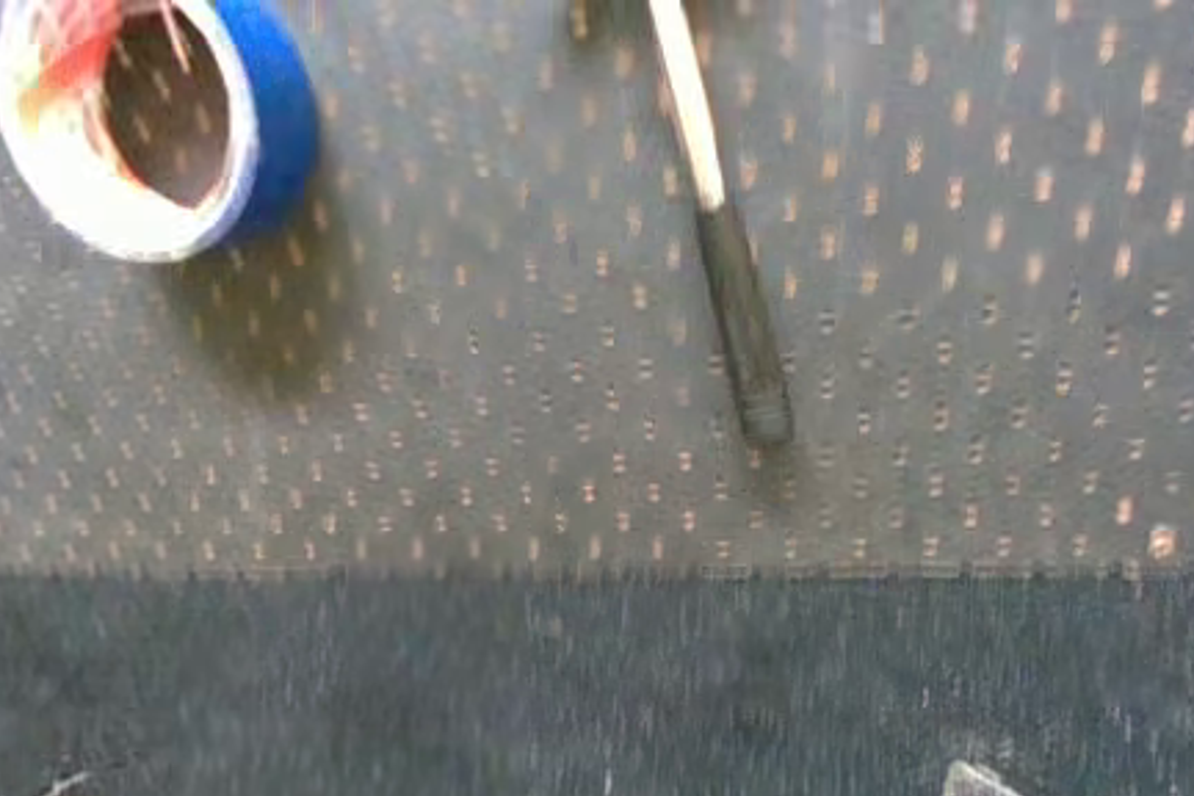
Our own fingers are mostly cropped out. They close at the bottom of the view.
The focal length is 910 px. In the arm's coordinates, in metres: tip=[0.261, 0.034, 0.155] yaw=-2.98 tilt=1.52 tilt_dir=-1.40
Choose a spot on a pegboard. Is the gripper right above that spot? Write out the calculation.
Pegboard: at (1068, 189)
Where the gripper would land: below the picture
Gap right in the picture ~ 0.165 m
Gap up in the picture ~ 0.221 m
Picture right, in the arm's axes = (cos(yaw), sin(yaw)) = (cos(-2.98), sin(-2.98)) = (-0.987, -0.161)
Picture up, in the arm's axes = (-sin(yaw), cos(yaw)) = (0.161, -0.987)
Move = gap right * picture right + gap up * picture up = 0.165 * (-0.987, -0.161) + 0.221 * (0.161, -0.987) = (-0.127, -0.245) m
Target = tip + move = (0.261, 0.034) + (-0.127, -0.245) = (0.134, -0.211) m
Distance to move = sqrt((-0.127)**2 + (-0.245)**2) = 0.276 m
Lined up (within 0.02 m)? 0.276 >= 0.02, so no
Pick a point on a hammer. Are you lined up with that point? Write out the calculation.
Hammer: at (736, 299)
Where the gripper would land: below the picture
Gap right in the picture ~ 0.066 m
Gap up in the picture ~ 0.238 m
Picture right, in the arm's axes = (cos(yaw), sin(yaw)) = (cos(-2.98), sin(-2.98)) = (-0.987, -0.161)
Picture up, in the arm's axes = (-sin(yaw), cos(yaw)) = (0.161, -0.987)
Move = gap right * picture right + gap up * picture up = 0.066 * (-0.987, -0.161) + 0.238 * (0.161, -0.987) = (-0.027, -0.246) m
Target = tip + move = (0.261, 0.034) + (-0.027, -0.246) = (0.234, -0.212) m
Distance to move = sqrt((-0.027)**2 + (-0.246)**2) = 0.247 m
Lined up (within 0.02 m)? 0.247 >= 0.02, so no
